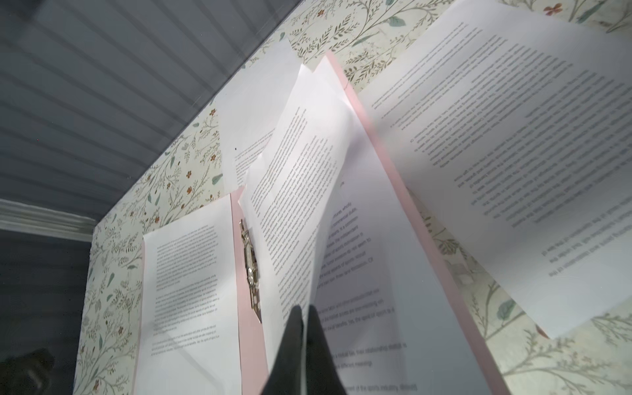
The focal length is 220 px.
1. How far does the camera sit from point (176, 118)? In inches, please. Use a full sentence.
The range from the camera to point (176, 118) is 22.9 inches.
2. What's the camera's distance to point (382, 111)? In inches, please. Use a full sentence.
Relative to the camera, point (382, 111) sits at a depth of 11.4 inches.
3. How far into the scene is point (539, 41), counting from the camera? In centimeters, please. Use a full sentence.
Measured from the camera, point (539, 41) is 22.4 centimeters away.
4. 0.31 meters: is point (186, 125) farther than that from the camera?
yep
